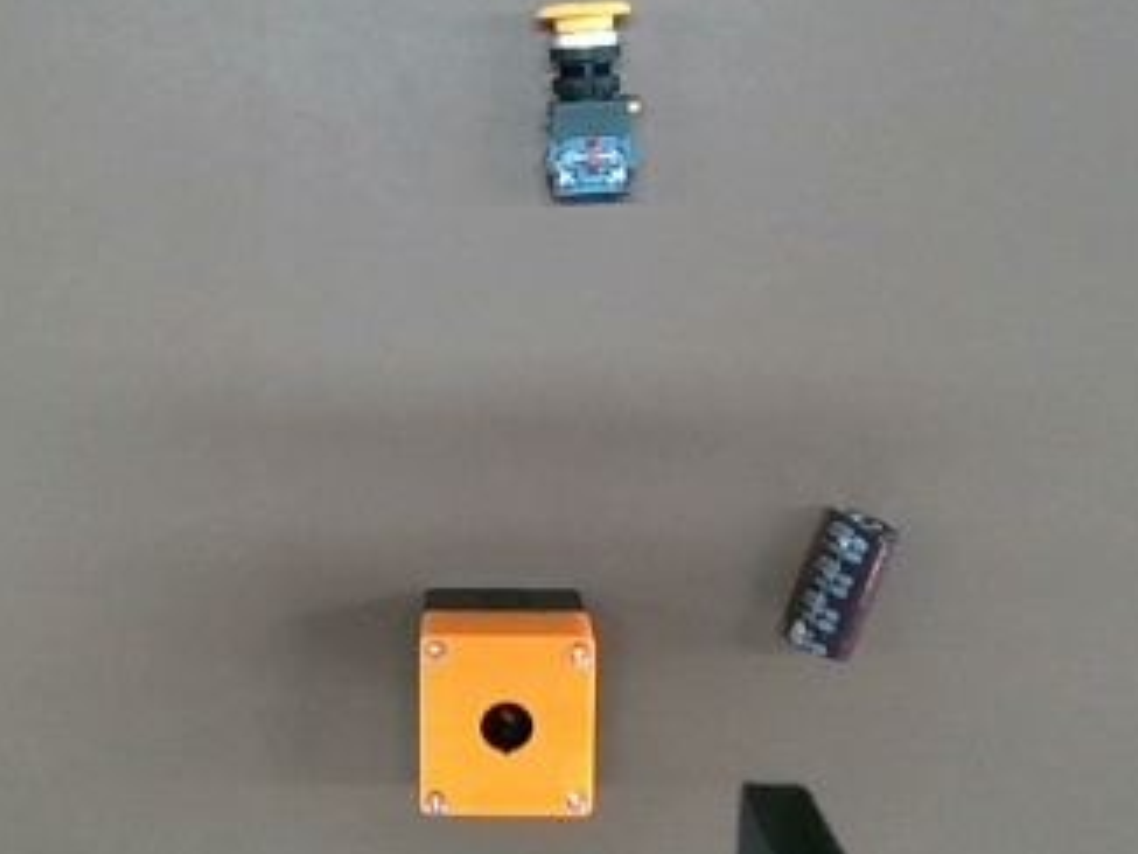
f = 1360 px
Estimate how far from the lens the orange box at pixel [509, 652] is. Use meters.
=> The camera is separated from the orange box at pixel [509, 652] by 0.552 meters.
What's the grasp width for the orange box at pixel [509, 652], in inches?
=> The span of the orange box at pixel [509, 652] from edge to edge is 2.8 inches.
